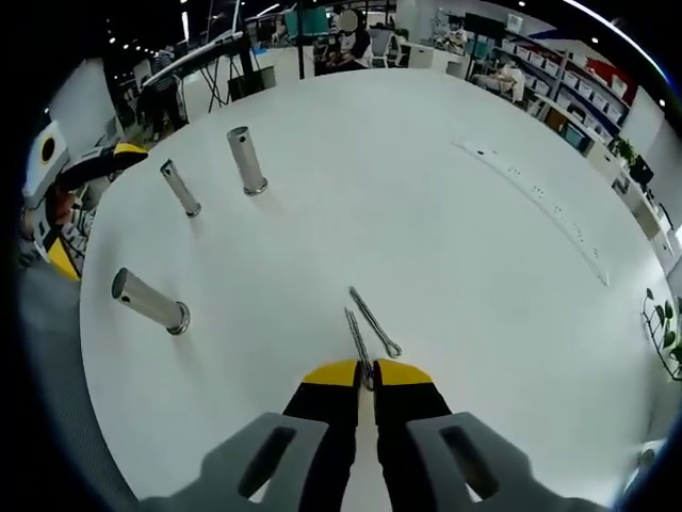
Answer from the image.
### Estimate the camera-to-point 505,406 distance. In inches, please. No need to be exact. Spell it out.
Four inches

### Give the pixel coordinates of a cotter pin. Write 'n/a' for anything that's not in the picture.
358,339

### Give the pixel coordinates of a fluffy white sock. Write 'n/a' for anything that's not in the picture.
n/a

